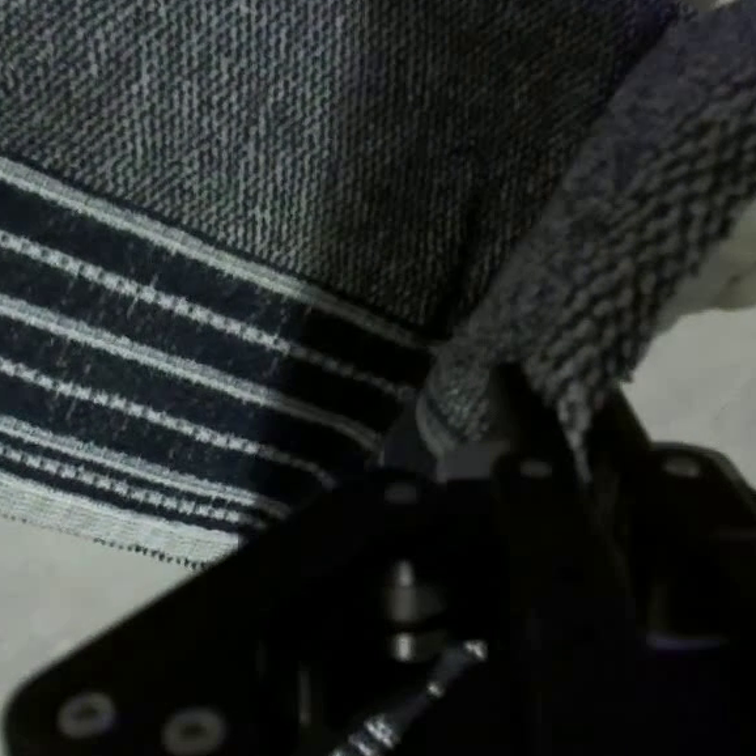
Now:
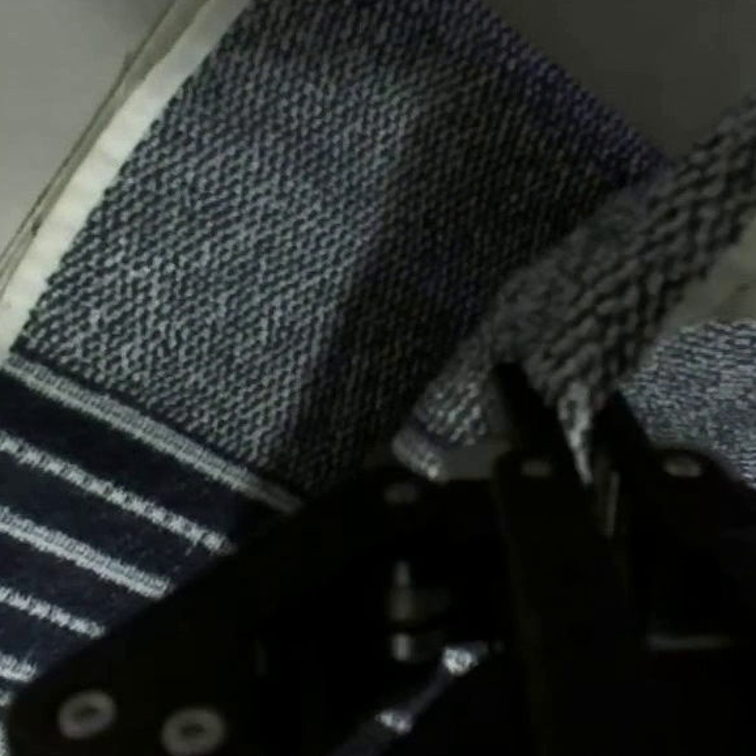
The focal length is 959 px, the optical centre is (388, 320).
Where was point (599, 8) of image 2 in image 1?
out of view
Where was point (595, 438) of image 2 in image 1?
on the gripper
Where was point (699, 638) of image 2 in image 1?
on the gripper
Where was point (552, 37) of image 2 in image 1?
out of view
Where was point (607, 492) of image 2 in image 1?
on the gripper
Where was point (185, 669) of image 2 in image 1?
on the gripper
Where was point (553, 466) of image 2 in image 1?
on the gripper
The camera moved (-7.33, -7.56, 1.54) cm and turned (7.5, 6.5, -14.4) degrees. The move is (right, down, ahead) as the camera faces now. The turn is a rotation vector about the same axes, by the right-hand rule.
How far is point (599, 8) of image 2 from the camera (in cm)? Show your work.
Same point in image 1: out of view, so can't triangulate
Depth by eye ≈ 25.7 cm
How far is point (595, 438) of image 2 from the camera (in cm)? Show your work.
Same point in image 1: it moves with the camera, so can't triangulate
Depth by eye ≈ 15.1 cm
